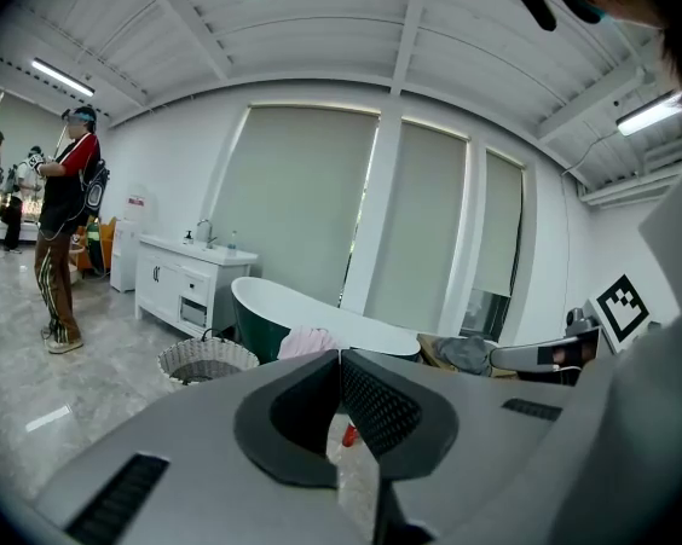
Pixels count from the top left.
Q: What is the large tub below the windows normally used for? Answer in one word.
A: Bathing
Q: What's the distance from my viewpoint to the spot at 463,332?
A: 1.70 m
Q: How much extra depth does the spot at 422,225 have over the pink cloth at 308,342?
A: 0.77 m
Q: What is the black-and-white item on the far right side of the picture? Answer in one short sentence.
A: It is a square marker with a blocky black-and-white pattern.
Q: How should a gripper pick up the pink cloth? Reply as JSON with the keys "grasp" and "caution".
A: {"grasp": "pinch a loose fold of the fabric and lift it slowly", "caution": "avoid snagging it on nearby things"}
